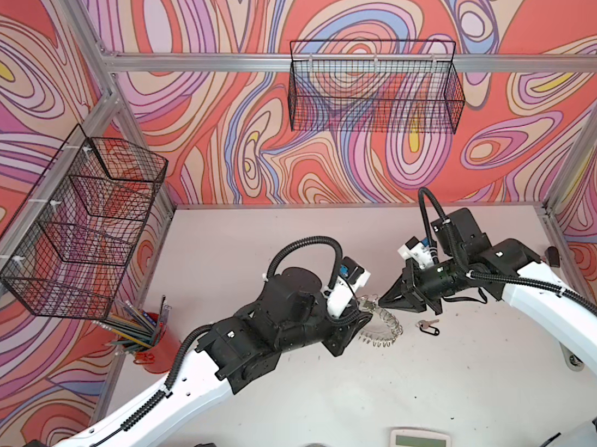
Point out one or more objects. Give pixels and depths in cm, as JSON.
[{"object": "red cup with pens", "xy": [134, 328], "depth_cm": 85.2}]
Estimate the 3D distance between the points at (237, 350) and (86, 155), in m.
0.609
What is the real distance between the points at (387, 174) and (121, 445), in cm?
97.1
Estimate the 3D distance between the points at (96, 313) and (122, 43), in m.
0.611
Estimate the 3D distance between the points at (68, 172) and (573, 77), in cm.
114.4
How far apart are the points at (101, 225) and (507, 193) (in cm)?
114.6
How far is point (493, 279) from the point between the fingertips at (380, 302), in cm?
24.1
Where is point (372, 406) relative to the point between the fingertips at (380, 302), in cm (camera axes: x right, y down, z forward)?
-0.9, 23.6, 10.1
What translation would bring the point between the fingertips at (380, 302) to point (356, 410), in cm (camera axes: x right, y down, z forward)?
-4.1, 24.5, 10.3
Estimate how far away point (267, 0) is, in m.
0.857
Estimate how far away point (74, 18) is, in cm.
82.6
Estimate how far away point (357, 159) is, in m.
1.161
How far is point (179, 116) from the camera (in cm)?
104.9
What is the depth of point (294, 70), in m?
0.913
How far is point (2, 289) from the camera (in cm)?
61.8
